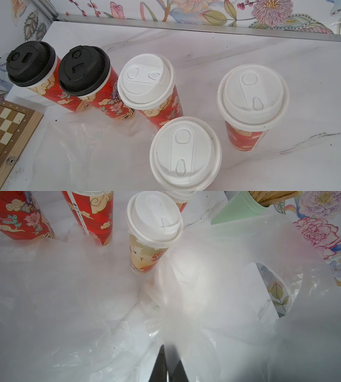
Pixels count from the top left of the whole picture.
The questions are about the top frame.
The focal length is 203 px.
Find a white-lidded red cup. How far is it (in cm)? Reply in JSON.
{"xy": [145, 82], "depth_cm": 28.9}
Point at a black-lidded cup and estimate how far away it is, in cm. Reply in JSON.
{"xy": [30, 63], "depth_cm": 34.9}
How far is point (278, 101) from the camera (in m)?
0.238
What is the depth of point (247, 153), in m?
0.398
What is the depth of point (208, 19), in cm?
56.6
